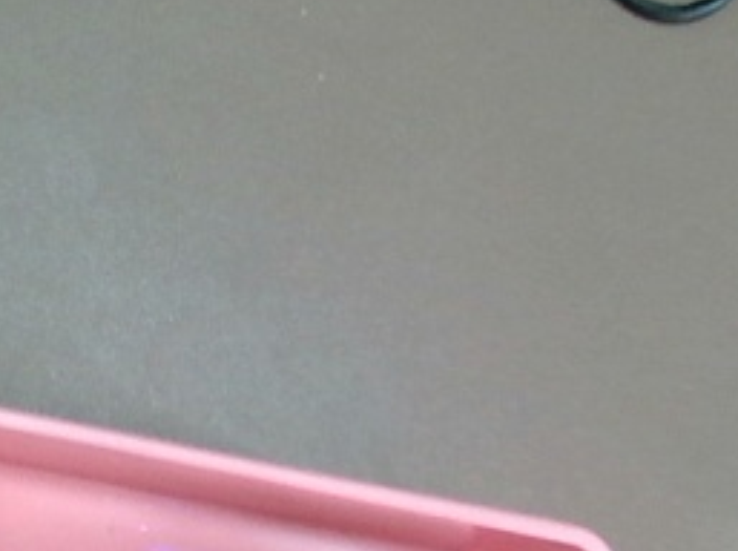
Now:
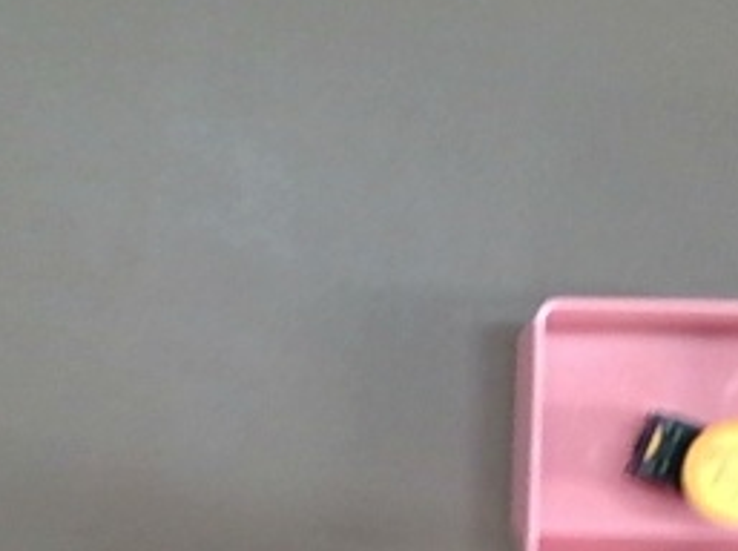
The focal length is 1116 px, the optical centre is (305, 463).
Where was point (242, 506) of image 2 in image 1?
out of view
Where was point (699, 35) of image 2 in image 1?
[360, 7]
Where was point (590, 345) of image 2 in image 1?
[76, 503]
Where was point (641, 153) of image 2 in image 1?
[228, 183]
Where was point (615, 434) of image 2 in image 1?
out of view
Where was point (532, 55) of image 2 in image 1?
out of view
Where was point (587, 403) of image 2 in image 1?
out of view
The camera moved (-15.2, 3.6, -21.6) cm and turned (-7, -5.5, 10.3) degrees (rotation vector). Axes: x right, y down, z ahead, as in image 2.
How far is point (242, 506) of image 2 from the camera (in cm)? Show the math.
Match in image 1: out of view, so can't triangulate
Depth ~ 48.8 cm
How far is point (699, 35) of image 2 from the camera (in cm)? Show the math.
Match in image 1: (360, 7)
Lens distortion: small
Corrected for the turn = (360, 7) rotated by (7, 5.5, -10.3) degrees = (373, -177)
Shift in x = 373 - 699 = -326 px
Pixels from centre = 373 - 305 = 68 px
Depth = (focal length * move right - pixels from centre * move ahead) / shift = (1116 * (-15.2) - 68 * (-21.6)) / (-326) = (-16963.2 - (-1468.8)) / (-326) = -15494.4 / (-326) = 47.5 cm
